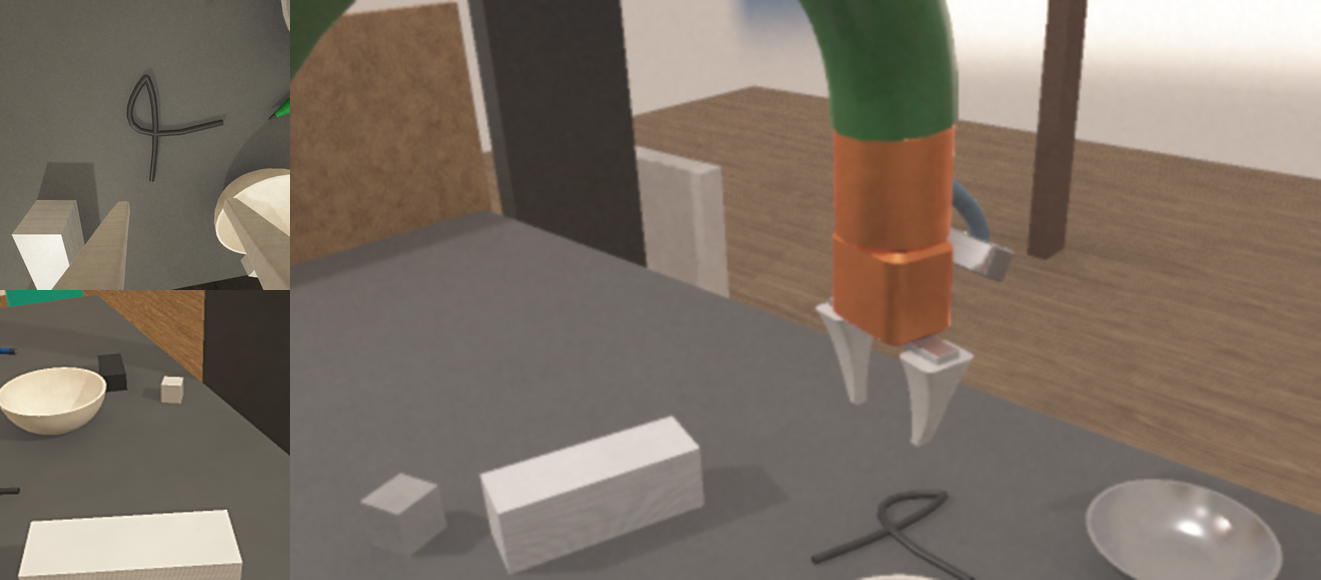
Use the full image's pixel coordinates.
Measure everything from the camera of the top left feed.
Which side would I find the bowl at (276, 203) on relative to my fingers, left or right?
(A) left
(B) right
B

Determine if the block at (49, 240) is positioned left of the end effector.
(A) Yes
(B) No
A

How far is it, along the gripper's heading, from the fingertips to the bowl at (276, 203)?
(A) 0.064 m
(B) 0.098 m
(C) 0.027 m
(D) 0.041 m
B

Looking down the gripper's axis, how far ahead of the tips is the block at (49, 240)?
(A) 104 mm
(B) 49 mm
B

